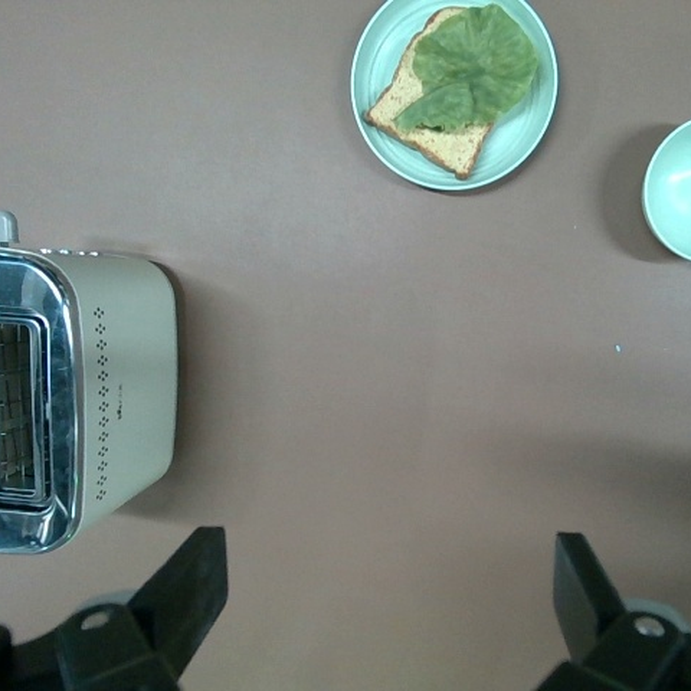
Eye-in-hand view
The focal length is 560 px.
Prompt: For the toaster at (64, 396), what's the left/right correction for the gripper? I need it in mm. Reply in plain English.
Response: The off-center distance of the toaster at (64, 396) from the gripper centerline is 275 millimeters to the left.

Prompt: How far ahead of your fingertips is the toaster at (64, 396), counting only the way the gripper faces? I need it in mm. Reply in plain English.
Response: Ignoring sideways offset, the toaster at (64, 396) is ahead of the fingertips along the tool axis by 271 millimeters.

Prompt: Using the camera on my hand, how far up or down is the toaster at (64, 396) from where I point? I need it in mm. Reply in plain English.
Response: The up/down move of the end effector in its own frame that lines it up with the toaster at (64, 396) is 3 millimeters up.

